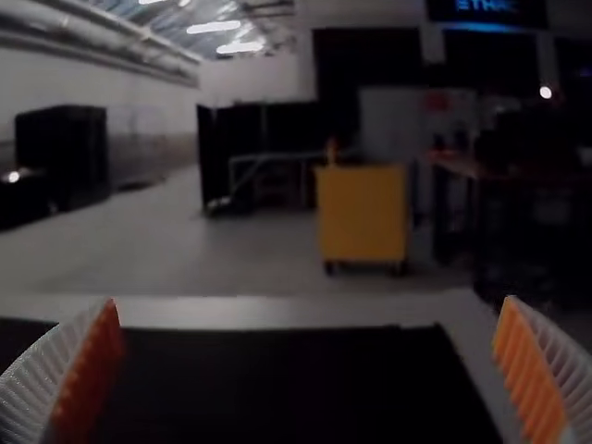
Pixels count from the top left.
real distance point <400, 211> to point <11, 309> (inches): 132.4
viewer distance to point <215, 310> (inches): 44.9
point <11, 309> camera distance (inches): 44.0
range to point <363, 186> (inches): 162.2
